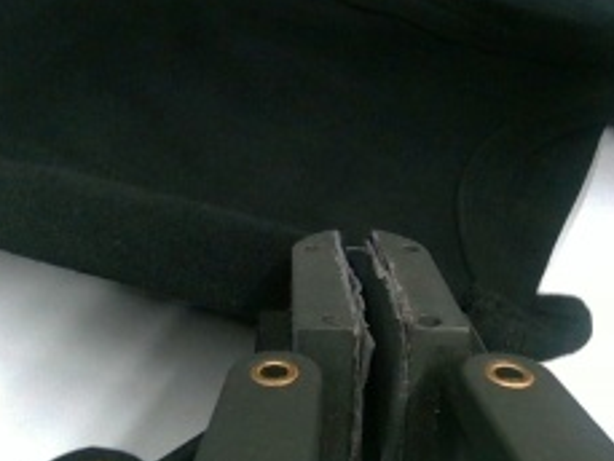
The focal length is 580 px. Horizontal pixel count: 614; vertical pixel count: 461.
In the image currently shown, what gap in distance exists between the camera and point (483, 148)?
0.749ft

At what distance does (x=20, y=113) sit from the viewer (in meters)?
0.216

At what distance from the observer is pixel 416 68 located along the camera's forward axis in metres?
0.255

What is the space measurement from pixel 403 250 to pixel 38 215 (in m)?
0.114

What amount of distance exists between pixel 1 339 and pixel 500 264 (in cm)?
15.7

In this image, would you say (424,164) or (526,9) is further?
(526,9)

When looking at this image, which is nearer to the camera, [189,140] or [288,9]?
[189,140]

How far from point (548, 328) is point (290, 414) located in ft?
0.458

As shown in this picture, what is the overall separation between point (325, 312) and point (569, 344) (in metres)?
0.123

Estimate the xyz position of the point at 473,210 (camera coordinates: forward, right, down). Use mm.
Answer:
(210, 60, -7)

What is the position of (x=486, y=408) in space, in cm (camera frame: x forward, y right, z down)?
(6.7, 2.1, 2.1)

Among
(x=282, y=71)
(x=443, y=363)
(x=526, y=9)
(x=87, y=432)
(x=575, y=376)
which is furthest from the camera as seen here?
(x=526, y=9)

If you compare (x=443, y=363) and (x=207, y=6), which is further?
(x=207, y=6)

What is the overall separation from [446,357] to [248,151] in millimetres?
148

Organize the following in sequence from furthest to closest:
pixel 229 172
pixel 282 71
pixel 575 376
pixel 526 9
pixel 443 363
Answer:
pixel 526 9 > pixel 282 71 > pixel 229 172 > pixel 575 376 > pixel 443 363

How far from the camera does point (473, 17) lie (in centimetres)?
27.7

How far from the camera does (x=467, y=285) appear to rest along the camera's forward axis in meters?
0.188

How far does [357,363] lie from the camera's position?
8.4cm

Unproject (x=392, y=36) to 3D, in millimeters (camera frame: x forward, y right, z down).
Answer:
(267, 39, -88)

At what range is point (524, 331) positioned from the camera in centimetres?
17.7

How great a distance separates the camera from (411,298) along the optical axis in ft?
0.296

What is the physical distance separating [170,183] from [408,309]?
0.134 meters

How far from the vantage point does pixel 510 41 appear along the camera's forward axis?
0.886 ft
